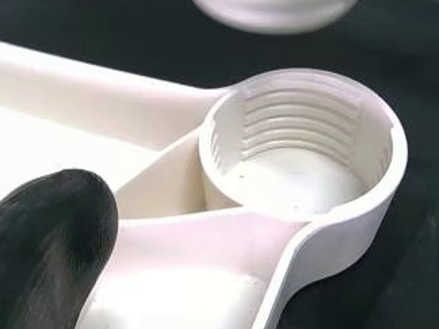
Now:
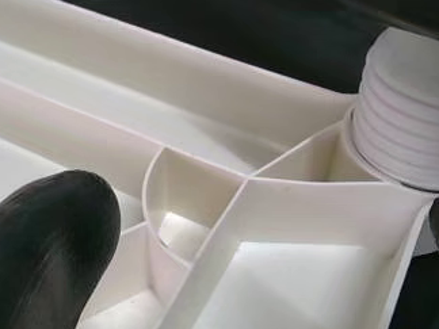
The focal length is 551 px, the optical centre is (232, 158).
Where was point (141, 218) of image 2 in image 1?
hidden
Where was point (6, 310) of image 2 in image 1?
on the gripper
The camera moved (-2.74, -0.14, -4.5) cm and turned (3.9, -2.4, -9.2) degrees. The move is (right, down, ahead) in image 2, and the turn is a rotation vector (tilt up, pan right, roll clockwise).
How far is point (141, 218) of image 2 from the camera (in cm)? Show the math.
In image 1: hidden, so can't triangulate
Depth by eye ≈ 22.9 cm
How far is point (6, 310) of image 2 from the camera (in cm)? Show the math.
In image 1: it moves with the camera, so can't triangulate
Depth by eye ≈ 6.2 cm
